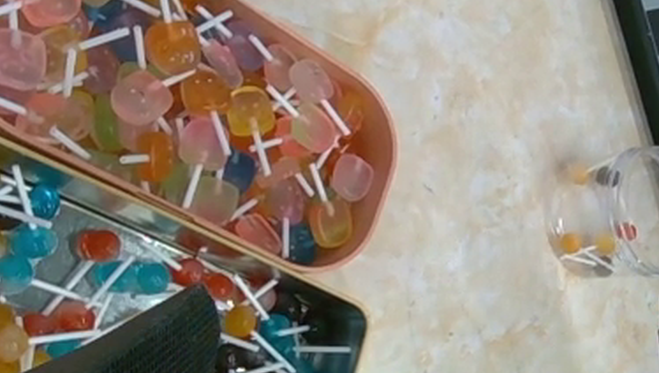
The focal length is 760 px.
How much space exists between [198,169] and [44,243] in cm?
6.6

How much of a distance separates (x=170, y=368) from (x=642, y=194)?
44.0cm

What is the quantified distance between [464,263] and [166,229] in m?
0.192

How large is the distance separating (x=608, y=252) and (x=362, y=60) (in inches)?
8.25

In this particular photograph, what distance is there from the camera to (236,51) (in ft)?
1.141

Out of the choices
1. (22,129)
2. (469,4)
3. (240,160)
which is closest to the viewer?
(22,129)

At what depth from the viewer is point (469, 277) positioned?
17.62 inches

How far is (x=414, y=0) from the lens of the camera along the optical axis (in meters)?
0.459

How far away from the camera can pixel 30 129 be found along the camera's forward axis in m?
0.298

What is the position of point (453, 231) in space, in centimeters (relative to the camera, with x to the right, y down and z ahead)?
(7.5, 2.7, 44.6)

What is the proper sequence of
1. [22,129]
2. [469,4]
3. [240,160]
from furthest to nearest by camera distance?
[469,4]
[240,160]
[22,129]

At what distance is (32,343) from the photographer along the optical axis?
0.304 meters

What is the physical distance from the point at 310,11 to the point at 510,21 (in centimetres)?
15.2

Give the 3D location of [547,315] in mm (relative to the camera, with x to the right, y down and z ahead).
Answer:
(141, 83, 475)

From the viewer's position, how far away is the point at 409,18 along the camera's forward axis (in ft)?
1.491

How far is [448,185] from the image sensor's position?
450 millimetres

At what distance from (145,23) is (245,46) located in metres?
0.044

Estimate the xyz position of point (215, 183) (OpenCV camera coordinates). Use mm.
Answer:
(-47, -1, 338)

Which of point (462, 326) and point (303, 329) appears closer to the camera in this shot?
point (303, 329)

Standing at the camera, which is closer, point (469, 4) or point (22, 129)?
point (22, 129)

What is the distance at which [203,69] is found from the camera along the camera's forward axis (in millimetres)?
336

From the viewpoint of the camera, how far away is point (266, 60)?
354 millimetres
